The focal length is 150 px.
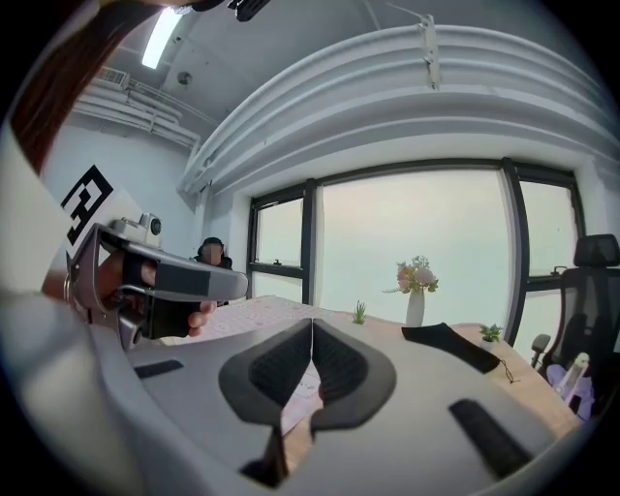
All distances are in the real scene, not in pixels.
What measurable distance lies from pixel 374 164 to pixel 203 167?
1.97 m

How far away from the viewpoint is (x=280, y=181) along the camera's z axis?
1413 mm

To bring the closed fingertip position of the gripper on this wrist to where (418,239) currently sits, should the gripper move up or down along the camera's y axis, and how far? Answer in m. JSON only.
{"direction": "up", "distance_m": 0.116}

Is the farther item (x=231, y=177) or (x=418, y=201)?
(x=231, y=177)

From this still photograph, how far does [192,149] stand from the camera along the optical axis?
1577 millimetres

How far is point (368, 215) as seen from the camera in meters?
1.13

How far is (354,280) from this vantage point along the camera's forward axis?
46.42 inches

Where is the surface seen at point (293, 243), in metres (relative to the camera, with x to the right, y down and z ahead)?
(-0.211, -0.052, 1.528)

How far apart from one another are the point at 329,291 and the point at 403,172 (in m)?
1.18

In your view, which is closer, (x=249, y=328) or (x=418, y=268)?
(x=418, y=268)

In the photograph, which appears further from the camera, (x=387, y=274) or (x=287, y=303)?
(x=387, y=274)

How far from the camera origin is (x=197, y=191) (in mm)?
1867

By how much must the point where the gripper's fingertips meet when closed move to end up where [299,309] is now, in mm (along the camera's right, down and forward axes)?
(-73, 316, 739)

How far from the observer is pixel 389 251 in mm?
1032

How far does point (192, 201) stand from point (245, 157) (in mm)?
1490

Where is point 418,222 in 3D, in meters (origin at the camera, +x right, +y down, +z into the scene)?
(0.769, -0.191, 0.922)

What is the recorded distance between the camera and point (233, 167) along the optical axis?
143.0cm

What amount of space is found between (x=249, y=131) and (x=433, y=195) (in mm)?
1495

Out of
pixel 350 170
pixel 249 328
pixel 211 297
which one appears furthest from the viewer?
pixel 350 170

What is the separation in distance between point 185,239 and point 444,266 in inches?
122.54

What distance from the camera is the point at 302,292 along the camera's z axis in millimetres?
1321

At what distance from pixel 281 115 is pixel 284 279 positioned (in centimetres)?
146.6

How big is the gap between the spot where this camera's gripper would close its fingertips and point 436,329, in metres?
0.71

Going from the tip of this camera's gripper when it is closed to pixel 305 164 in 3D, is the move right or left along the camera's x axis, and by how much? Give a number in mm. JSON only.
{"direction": "left", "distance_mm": 53}

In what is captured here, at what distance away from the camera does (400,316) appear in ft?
3.13

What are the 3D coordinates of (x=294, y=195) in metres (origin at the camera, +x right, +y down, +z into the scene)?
(-0.200, -0.559, 1.475)

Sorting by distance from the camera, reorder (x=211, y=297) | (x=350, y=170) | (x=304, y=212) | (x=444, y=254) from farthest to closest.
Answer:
(x=304, y=212) → (x=350, y=170) → (x=444, y=254) → (x=211, y=297)
